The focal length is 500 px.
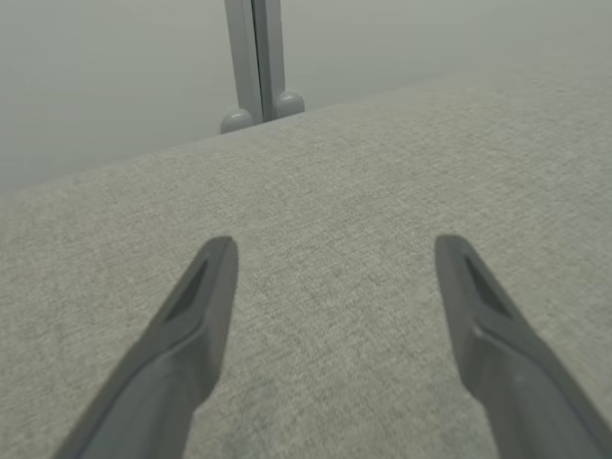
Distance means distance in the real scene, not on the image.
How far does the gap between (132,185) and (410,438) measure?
18.3cm

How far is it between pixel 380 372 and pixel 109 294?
10.2cm

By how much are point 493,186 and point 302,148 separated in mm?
104

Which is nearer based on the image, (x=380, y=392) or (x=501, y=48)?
(x=380, y=392)

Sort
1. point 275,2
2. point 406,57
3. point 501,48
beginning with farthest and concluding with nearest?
point 501,48, point 406,57, point 275,2

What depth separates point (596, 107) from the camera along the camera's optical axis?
0.990ft

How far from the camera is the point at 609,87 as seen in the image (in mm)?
330

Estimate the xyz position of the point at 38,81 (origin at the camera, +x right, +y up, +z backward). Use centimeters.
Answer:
(-24.0, 13.4, -45.8)

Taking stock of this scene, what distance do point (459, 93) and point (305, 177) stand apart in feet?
0.500

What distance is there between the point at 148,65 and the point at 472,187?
38.4 centimetres

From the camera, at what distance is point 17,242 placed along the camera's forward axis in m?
0.219

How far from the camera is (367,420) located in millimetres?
137

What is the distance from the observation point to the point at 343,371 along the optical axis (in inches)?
5.91

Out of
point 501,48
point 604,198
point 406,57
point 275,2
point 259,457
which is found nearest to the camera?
point 259,457

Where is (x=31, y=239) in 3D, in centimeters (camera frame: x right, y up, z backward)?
(-11.6, -0.4, -21.9)

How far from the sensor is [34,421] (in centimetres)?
14.4

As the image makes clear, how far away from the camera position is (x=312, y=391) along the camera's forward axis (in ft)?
0.478

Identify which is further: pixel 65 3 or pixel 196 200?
pixel 65 3

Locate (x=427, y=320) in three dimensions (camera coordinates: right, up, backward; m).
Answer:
(0.041, -0.031, -0.165)

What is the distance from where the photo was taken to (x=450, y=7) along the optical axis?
65.6cm

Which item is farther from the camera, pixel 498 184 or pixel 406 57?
pixel 406 57

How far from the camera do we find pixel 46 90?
1.526ft

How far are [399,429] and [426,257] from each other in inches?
3.02
